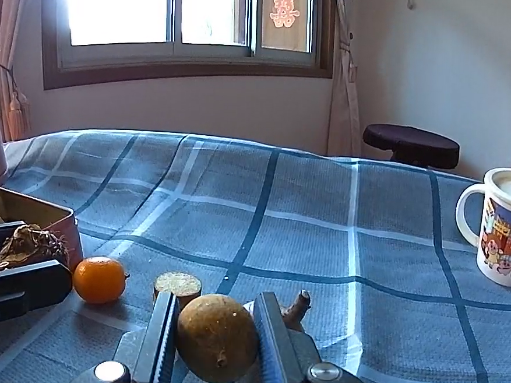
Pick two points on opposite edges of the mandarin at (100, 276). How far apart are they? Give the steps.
Physical size ≈ 3.6 cm
Edge pixels: (100, 256), (100, 305)
Size in the image = 305 - 256 = 49 px
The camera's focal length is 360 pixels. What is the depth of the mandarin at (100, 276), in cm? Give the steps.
Distance from the camera = focal length * physical size / size in the image = 360 * 3.6 / 49 = 26.4 cm
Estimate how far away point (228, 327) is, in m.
0.100
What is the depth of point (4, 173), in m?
0.502
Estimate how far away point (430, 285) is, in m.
0.275
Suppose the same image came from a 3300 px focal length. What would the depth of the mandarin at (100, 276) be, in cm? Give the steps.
Distance from the camera = focal length * physical size / size in the image = 3300 * 3.6 / 49 = 242.4 cm
